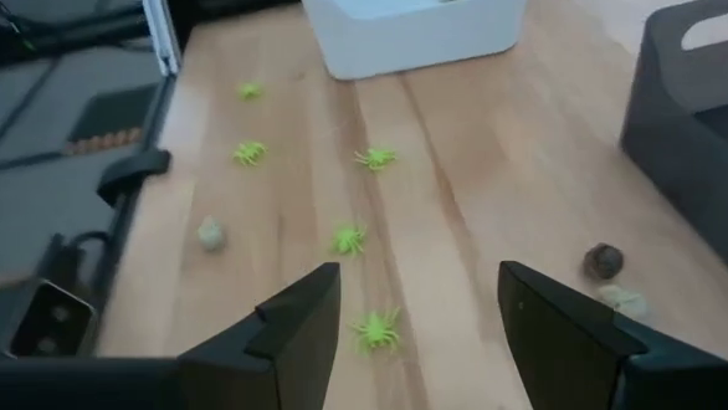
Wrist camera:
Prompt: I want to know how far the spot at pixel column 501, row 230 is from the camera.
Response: Roughly 24.3 centimetres.

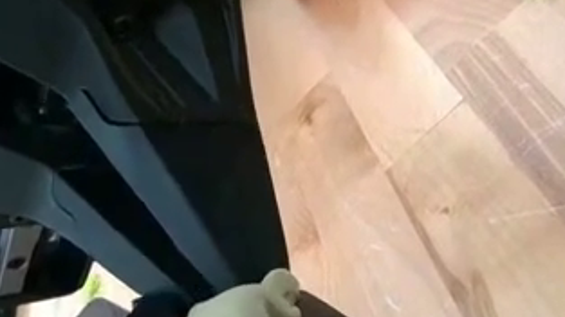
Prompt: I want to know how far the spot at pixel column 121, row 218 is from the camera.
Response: Roughly 11.2 centimetres.

